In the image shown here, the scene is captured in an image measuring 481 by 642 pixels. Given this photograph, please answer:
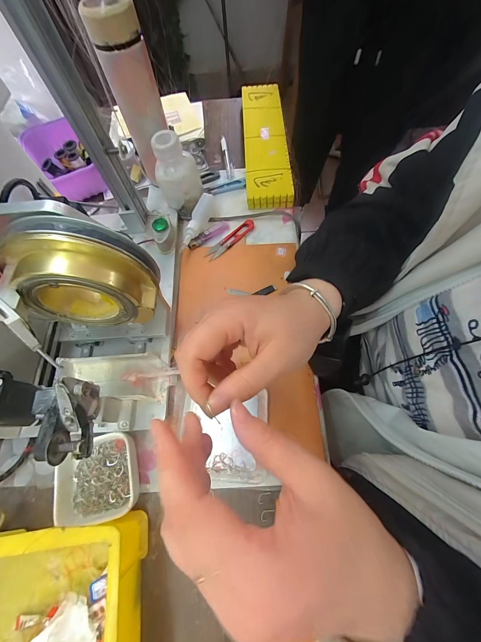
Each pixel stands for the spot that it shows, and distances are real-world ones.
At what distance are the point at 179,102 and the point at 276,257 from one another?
466mm

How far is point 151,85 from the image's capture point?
35.1 cm

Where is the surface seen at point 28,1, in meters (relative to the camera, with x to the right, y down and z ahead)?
(-0.172, -0.259, 0.205)

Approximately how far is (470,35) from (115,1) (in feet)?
2.86

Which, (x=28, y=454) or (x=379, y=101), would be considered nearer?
(x=28, y=454)

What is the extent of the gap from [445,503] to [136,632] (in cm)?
29.4

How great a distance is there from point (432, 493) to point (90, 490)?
34.0 centimetres

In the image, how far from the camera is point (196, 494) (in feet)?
0.35

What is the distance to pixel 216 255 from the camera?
0.41 m

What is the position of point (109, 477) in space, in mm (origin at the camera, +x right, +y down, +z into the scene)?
(-145, 174, 281)

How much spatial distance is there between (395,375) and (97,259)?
0.30m

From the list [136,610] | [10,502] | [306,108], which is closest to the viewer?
[136,610]

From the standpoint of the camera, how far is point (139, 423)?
0.30m

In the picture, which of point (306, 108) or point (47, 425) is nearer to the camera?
point (47, 425)

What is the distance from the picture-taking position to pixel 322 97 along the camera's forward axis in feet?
2.65

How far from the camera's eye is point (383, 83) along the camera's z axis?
72.0 centimetres

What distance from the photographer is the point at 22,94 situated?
450 millimetres

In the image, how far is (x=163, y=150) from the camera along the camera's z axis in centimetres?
34.5

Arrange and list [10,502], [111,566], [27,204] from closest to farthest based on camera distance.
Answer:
[27,204]
[111,566]
[10,502]

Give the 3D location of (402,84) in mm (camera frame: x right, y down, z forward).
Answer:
(463, -674, 721)

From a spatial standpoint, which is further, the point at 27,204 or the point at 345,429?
the point at 345,429

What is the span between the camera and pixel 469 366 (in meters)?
0.20

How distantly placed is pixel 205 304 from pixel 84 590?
335 mm
